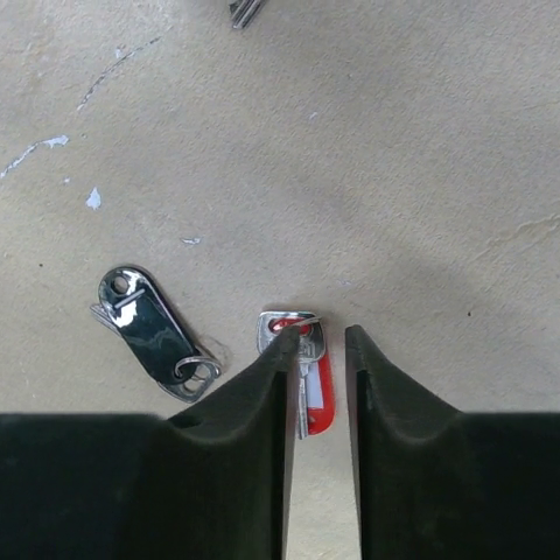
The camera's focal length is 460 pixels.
If you widened the canvas to add room next to the black-tagged key at 151,333 on the side away from the red-tagged key at 314,397, which edge would you extend, right or left?
left
The arm must reach the red-tagged key at 314,397, starting from the black-tagged key at 151,333; which direction across the image is that, right or left?
right
